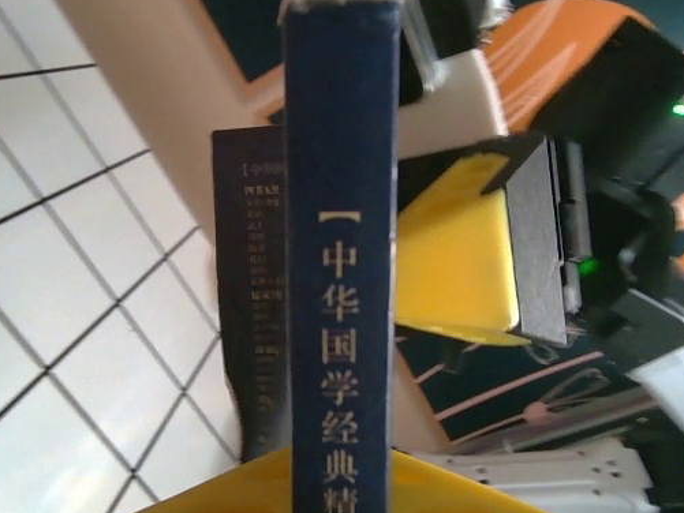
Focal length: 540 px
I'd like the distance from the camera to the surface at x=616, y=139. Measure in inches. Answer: 9.0 in
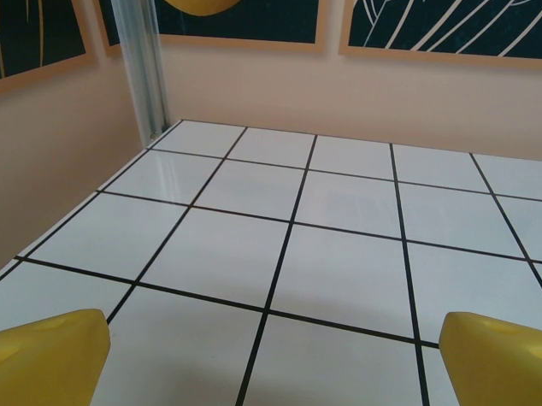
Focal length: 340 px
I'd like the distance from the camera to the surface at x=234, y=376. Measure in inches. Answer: 7.6 in
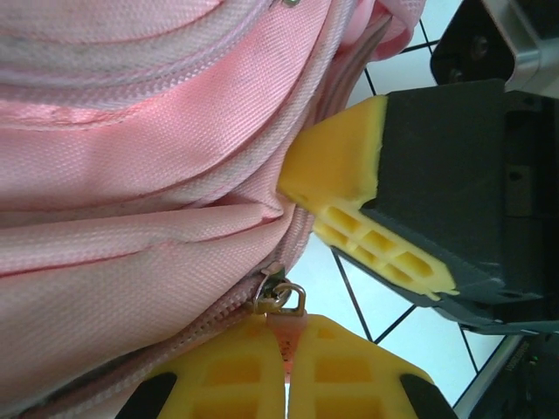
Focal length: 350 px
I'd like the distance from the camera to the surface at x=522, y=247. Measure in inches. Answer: 3.4 in
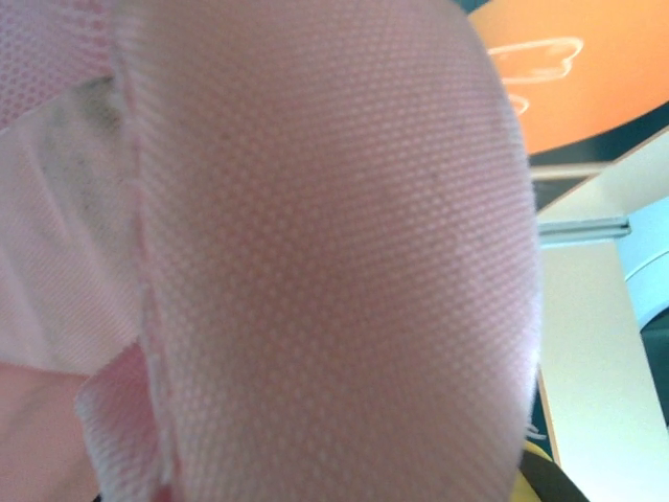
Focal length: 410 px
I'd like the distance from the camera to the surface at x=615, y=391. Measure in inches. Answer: 28.1 in
